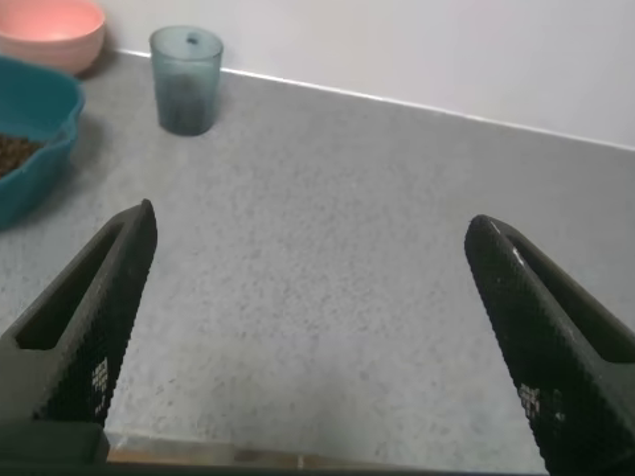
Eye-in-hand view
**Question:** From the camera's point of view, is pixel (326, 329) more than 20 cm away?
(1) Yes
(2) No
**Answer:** (1)

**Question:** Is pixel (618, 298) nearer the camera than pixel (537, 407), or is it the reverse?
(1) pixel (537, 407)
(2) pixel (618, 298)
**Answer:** (1)

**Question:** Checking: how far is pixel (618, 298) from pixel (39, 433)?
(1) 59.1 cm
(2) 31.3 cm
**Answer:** (1)

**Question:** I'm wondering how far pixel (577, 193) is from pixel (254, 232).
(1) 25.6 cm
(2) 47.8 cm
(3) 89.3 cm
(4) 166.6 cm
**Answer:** (2)

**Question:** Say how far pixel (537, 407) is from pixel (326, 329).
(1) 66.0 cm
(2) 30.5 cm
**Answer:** (2)

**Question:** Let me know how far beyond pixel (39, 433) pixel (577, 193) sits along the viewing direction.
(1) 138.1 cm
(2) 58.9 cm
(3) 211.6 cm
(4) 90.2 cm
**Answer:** (2)

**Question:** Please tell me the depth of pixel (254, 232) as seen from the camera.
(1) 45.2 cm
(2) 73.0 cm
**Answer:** (1)

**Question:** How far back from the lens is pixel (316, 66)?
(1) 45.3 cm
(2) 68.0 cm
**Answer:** (2)

